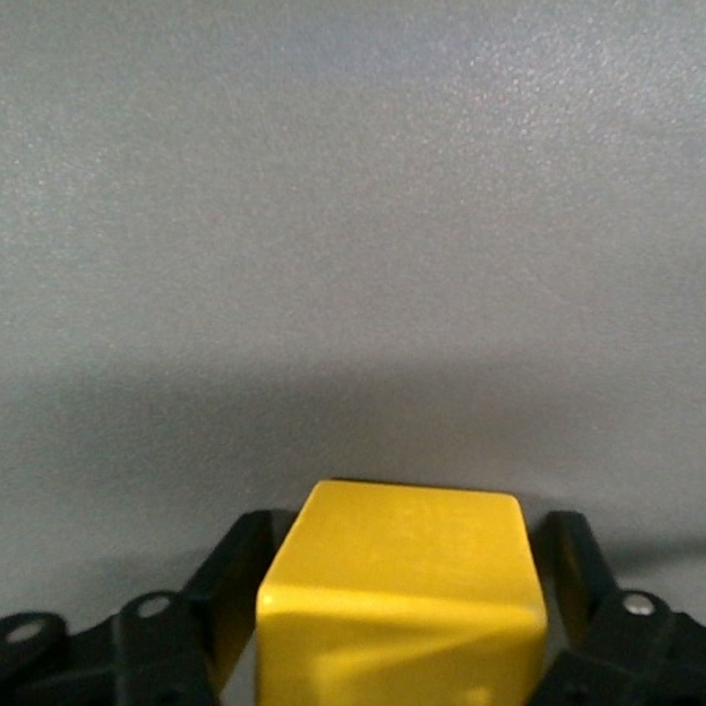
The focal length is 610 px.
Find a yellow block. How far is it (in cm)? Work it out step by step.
Pixel: (398, 599)
Edge pixels: (259, 593), (540, 593)
Apparent size = 540 - 259 = 281 px
True size ≈ 4.7 cm
Distance from the camera = focal length * true size / apparent size = 610 * 4.7 / 281 = 10.2 cm
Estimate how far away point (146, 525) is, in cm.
14.5
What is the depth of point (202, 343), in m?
0.14
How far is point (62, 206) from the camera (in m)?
0.14
